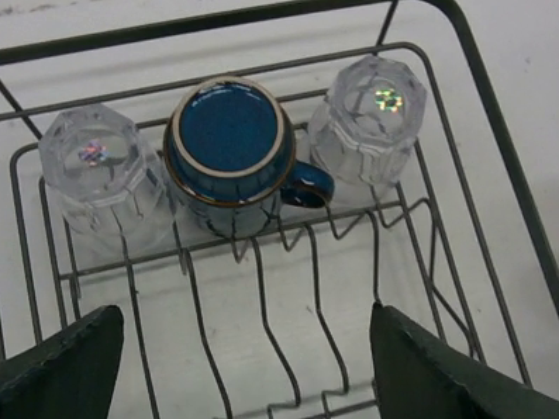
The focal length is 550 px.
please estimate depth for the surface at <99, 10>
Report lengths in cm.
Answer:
Roughly 38.3 cm.
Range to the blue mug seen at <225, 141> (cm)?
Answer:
Roughly 25.0 cm.
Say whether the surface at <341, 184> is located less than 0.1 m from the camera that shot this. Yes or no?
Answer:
No.
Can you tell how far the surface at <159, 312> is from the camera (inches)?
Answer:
Roughly 12.8 in.
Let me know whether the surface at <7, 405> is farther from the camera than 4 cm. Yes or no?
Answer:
Yes.
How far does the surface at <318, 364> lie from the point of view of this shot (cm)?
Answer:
Roughly 32.2 cm.
